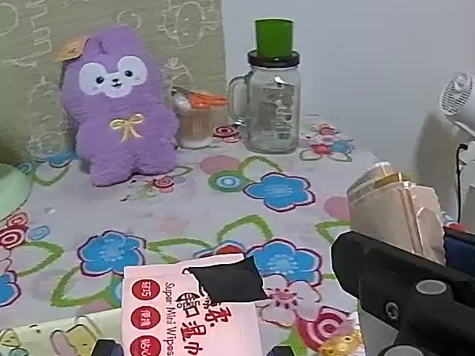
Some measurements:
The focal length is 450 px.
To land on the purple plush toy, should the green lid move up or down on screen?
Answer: Down
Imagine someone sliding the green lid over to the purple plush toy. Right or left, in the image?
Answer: Left
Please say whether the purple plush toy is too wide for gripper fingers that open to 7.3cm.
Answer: Yes
